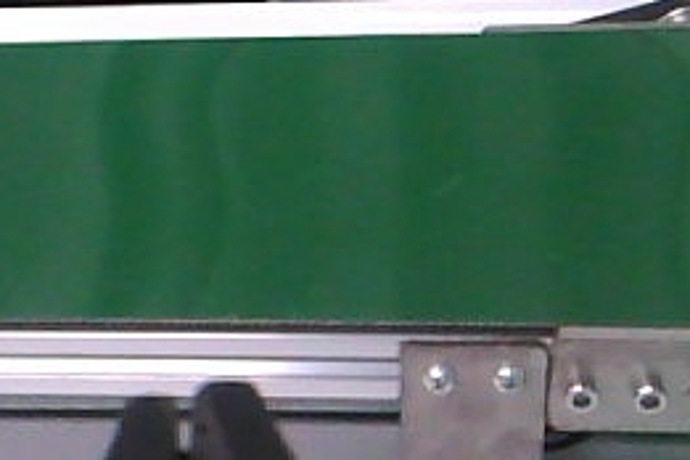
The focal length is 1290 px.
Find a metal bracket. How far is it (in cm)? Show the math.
Location: (471, 400)
Edges: (403, 446), (543, 446)
Size in the image = 543 - 403 = 140 px
Actual size ≈ 3.3 cm
Distance from the camera = focal length × actual size / size in the image = 1290 × 3.3 / 140 = 30.4 cm
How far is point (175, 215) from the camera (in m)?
0.343
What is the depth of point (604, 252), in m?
0.315
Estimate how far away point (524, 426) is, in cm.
30.3
